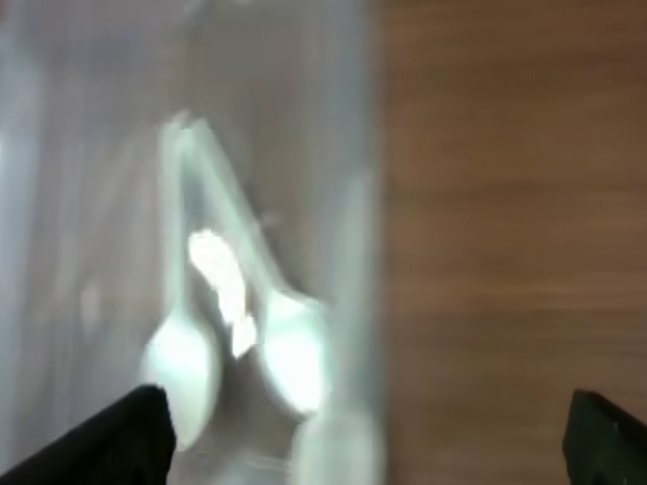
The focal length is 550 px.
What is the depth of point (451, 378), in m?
0.249
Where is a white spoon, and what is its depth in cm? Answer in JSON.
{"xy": [180, 359], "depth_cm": 27.3}
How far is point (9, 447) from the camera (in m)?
0.300
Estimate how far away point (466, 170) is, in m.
0.261
